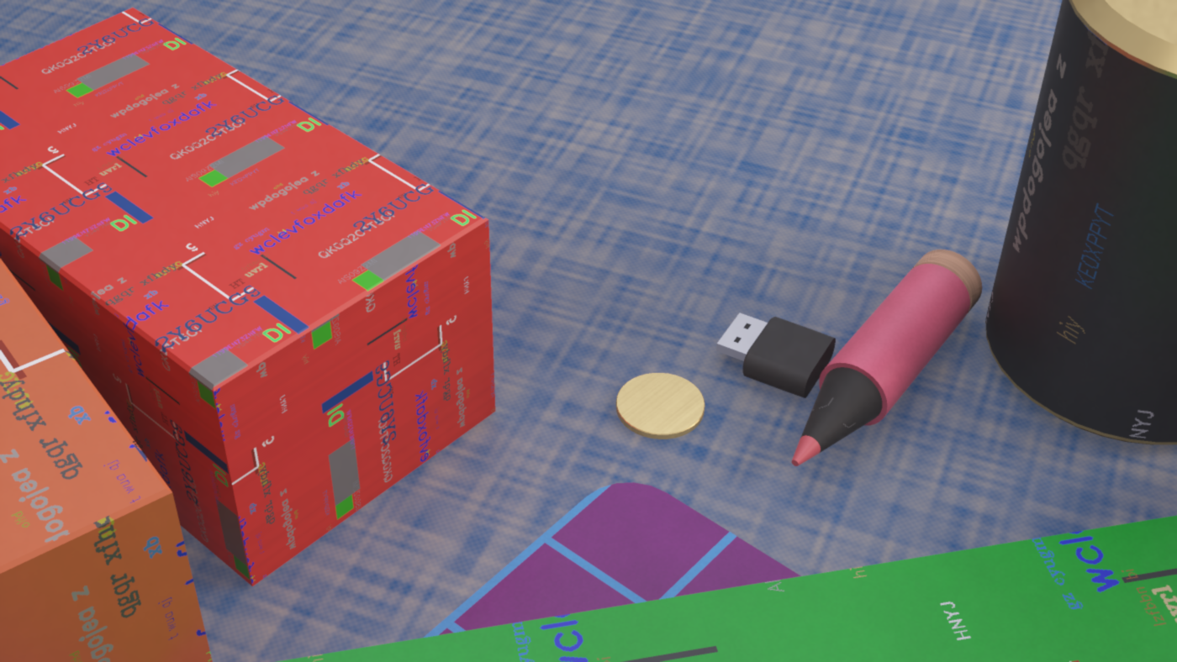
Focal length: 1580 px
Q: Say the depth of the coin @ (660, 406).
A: 40.0 cm.
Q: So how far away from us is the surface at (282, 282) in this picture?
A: 34.0 cm.
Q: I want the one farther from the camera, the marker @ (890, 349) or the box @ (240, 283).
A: The marker.
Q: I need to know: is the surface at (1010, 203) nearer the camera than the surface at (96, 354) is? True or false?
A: False.
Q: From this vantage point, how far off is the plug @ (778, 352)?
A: 40.6 cm.
